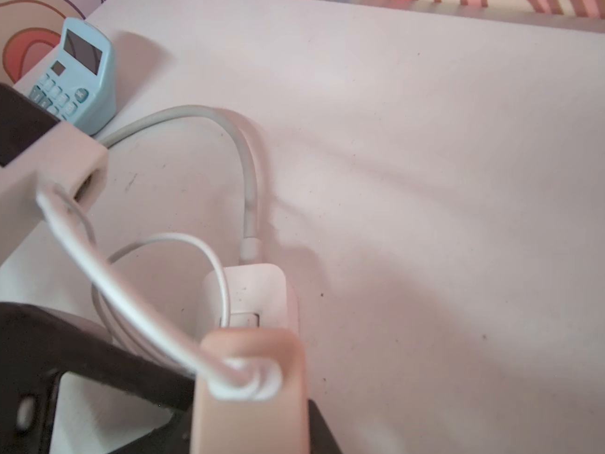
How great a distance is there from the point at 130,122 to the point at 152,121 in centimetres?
2.4

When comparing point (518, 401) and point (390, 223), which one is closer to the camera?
point (518, 401)

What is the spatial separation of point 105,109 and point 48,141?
0.584ft

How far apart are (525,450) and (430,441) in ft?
0.093

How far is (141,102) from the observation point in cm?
26.3

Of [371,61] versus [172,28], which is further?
[172,28]

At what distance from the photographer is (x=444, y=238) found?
0.153 meters

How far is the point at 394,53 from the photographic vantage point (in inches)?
8.81

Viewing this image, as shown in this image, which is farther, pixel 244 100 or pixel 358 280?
pixel 244 100

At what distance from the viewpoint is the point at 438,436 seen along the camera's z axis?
0.118 m

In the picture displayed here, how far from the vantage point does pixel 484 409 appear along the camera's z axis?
12.0cm

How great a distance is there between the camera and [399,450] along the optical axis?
0.118 meters

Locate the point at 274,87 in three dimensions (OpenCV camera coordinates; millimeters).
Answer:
(-23, -96, 233)

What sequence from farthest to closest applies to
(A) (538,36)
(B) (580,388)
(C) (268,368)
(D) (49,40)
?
1. (D) (49,40)
2. (A) (538,36)
3. (B) (580,388)
4. (C) (268,368)

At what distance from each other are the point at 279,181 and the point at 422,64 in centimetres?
11.5

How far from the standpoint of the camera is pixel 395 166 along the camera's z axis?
0.178m

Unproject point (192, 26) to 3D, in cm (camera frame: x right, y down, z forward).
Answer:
(-11.4, -19.0, 31.1)

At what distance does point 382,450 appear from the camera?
11.9 centimetres

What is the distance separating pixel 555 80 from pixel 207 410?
21.9 cm

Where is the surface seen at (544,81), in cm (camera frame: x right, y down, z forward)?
(12.3, -7.0, 18.7)

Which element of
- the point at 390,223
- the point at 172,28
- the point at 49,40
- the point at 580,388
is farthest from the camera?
the point at 49,40

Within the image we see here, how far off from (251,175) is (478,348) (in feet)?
0.434

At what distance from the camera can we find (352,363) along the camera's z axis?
134mm
